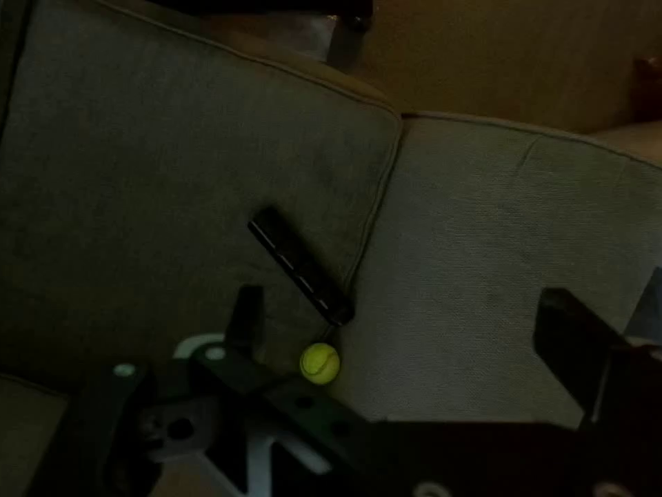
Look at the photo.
[request] Where along the depth axis is pixel column 430, row 94, counting from the camera?
A) 123 centimetres
B) 208 centimetres
C) 352 centimetres
[reply] A) 123 centimetres
[request] camera to pixel column 569, row 68 distance pls
A) 466 centimetres
B) 69 centimetres
C) 130 centimetres
D) 246 centimetres
[reply] C) 130 centimetres
[request] Identify whichever of pixel column 352, row 55 and pixel column 403, row 142 lies farther from the camera.
A) pixel column 403, row 142
B) pixel column 352, row 55
[reply] B) pixel column 352, row 55
